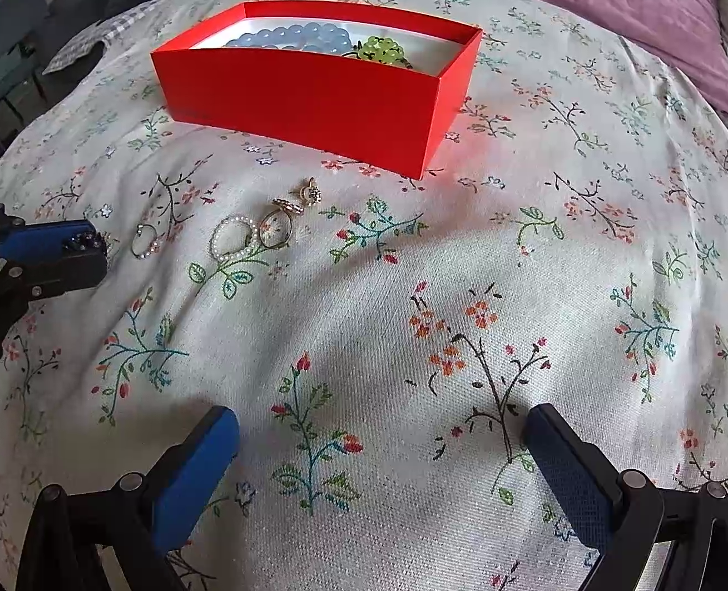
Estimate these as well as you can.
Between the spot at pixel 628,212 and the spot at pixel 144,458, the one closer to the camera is the spot at pixel 144,458.
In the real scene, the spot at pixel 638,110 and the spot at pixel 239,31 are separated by 33.1 centimetres, point to point.
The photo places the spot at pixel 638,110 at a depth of 19.7 centimetres.
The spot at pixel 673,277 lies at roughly 12.4 centimetres from the camera.
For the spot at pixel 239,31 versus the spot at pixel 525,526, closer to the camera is the spot at pixel 525,526.
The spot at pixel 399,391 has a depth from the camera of 10.4 centimetres.
